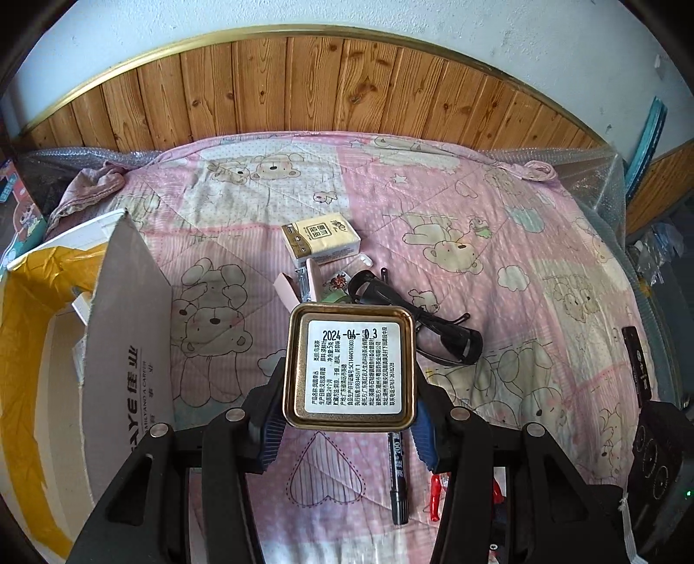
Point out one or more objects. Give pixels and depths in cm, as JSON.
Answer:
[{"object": "open cardboard box", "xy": [126, 348], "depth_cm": 13.8}, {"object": "square gold metal tin", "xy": [350, 368], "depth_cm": 9.0}]

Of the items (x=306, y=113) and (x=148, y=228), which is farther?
(x=306, y=113)

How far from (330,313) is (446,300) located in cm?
22.8

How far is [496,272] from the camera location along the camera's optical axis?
0.328 m

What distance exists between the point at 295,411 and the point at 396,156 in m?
0.486

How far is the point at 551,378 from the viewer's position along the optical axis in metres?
0.251

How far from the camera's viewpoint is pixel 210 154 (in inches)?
15.33

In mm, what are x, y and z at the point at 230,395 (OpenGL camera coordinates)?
(-104, -90, -211)

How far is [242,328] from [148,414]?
0.412ft

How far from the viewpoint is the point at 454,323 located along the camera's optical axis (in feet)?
0.835

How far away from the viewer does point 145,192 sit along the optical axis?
33.2 centimetres

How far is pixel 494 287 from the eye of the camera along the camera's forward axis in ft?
1.023

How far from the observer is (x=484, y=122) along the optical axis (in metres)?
0.439

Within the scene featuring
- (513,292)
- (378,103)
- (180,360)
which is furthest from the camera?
(378,103)

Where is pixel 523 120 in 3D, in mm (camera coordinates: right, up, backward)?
(412, 406, -420)

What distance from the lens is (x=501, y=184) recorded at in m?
0.475

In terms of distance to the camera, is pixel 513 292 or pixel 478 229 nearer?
pixel 513 292

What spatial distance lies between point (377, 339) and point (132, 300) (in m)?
0.188
